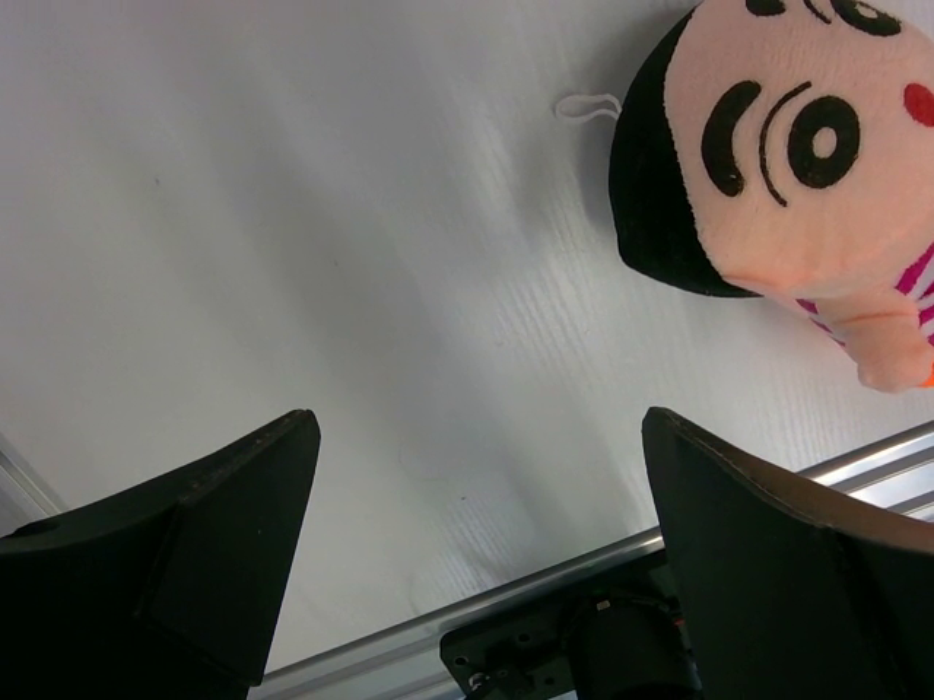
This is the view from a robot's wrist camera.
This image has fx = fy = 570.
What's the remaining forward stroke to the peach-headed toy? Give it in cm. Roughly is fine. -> 6 centimeters
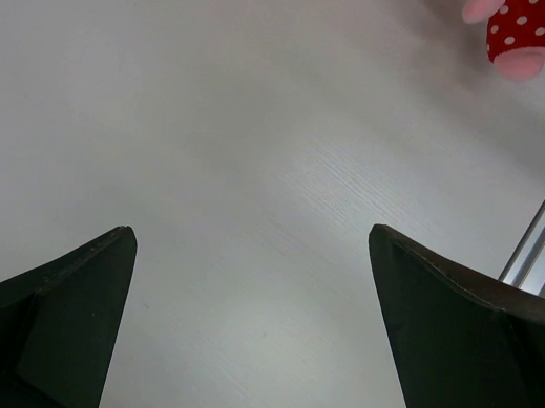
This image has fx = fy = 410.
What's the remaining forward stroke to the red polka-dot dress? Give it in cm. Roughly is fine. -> 30 centimeters
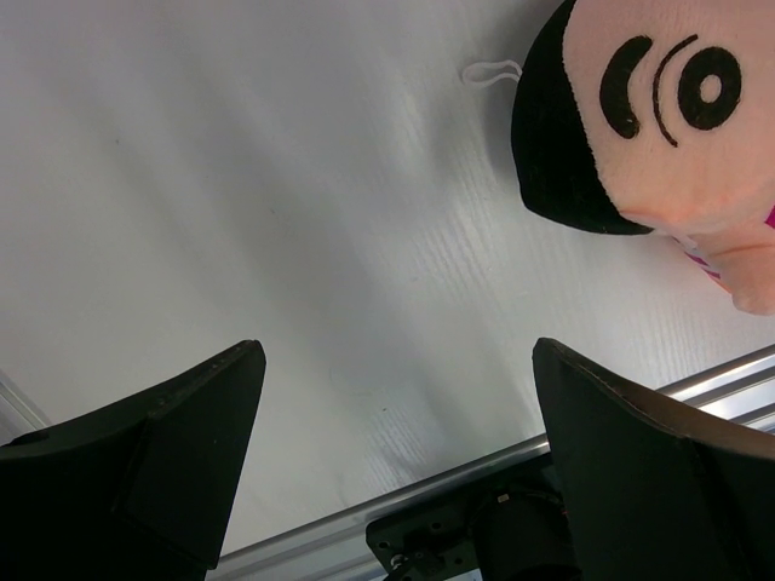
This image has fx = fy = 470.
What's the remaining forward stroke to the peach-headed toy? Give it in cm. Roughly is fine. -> 5 centimeters
